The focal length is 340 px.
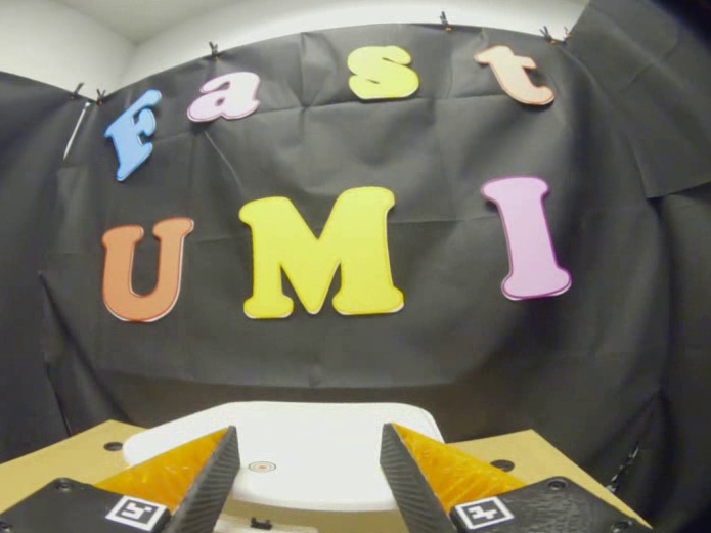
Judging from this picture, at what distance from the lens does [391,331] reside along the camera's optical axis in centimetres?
67.3

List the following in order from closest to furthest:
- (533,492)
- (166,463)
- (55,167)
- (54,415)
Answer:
(533,492) < (166,463) < (54,415) < (55,167)

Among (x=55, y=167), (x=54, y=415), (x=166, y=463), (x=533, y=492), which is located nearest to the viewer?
(x=533, y=492)

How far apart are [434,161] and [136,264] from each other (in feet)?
2.708

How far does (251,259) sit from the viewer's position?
72.4 cm

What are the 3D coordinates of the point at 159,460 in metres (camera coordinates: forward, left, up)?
(0.088, 0.075, -0.086)

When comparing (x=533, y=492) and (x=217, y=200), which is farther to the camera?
(x=217, y=200)

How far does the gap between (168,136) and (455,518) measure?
3.565 feet

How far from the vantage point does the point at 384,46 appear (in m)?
0.775

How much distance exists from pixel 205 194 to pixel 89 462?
2.658 ft

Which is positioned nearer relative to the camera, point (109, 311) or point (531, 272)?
point (531, 272)

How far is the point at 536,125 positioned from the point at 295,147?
625 millimetres

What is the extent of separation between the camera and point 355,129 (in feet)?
2.457

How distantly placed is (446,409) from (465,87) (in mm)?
912

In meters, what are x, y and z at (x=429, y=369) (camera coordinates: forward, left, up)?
(0.648, -0.161, -0.244)

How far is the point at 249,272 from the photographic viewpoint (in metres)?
0.722

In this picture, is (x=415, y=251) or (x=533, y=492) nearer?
(x=533, y=492)

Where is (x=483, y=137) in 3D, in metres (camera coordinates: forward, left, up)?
(0.705, -0.322, 0.360)

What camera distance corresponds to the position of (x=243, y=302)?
2.335ft

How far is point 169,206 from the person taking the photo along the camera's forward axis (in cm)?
77.1

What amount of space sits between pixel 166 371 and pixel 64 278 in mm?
497

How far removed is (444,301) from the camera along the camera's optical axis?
66.4 centimetres

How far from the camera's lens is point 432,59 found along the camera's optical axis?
754mm
